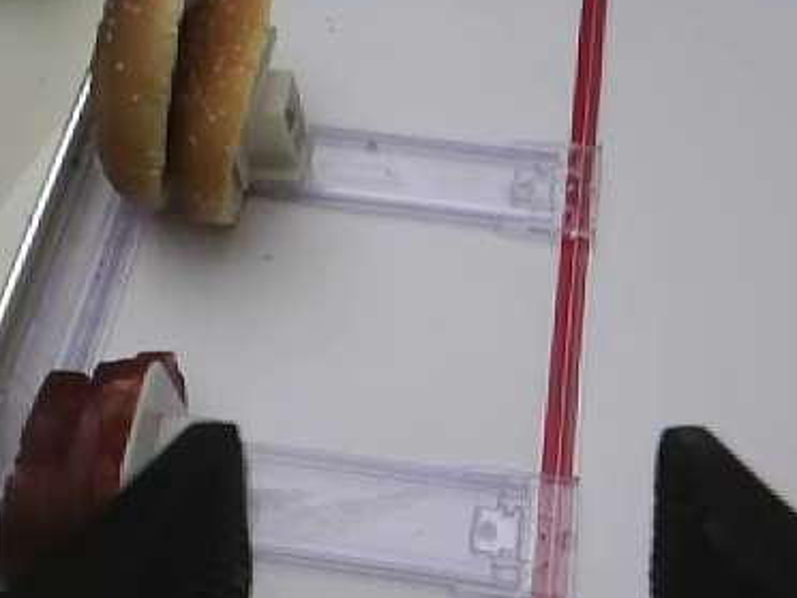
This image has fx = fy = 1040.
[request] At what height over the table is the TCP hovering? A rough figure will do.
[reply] 0.21 m.
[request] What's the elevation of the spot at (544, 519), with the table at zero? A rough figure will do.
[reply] 0.00 m.
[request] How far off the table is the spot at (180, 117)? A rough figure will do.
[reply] 0.06 m.
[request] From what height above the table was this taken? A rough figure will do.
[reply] 0.33 m.
